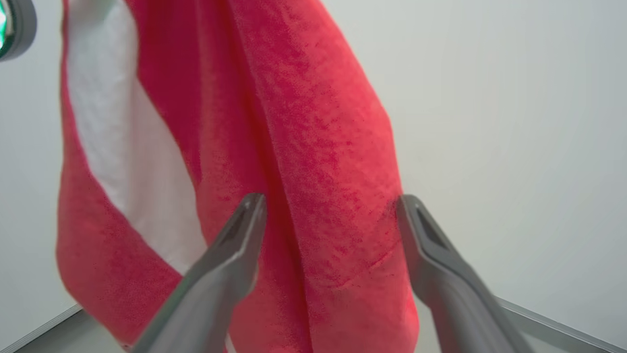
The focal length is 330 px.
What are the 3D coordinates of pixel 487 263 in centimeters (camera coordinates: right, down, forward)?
(34.1, 17.0, 63.8)

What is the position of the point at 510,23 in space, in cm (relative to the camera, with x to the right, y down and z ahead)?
(29.1, -22.5, 47.6)

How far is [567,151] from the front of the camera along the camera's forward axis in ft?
1.636

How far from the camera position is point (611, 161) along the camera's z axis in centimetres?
47.2

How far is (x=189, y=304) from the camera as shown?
70 mm

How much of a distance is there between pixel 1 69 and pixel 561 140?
31.64 inches

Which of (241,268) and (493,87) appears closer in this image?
(241,268)

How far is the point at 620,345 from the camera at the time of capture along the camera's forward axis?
1.827 ft

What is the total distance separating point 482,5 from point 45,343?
0.965m

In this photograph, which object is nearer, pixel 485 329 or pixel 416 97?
pixel 485 329

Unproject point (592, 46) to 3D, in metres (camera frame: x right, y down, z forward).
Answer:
(0.383, -0.178, 0.435)

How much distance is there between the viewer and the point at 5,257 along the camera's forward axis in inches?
19.93

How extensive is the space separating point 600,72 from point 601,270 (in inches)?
12.86

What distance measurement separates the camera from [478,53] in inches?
20.28

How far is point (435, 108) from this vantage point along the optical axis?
1.919 ft

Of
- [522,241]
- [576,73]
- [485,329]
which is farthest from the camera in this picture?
[522,241]

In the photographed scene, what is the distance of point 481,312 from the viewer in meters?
0.069

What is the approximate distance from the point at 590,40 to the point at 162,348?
23.33 inches

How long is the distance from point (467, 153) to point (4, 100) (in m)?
0.715

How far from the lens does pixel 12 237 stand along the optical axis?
506 mm

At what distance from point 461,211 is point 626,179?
249 mm

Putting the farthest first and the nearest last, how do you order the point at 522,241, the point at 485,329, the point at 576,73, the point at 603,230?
1. the point at 522,241
2. the point at 603,230
3. the point at 576,73
4. the point at 485,329

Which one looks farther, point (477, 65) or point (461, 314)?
point (477, 65)
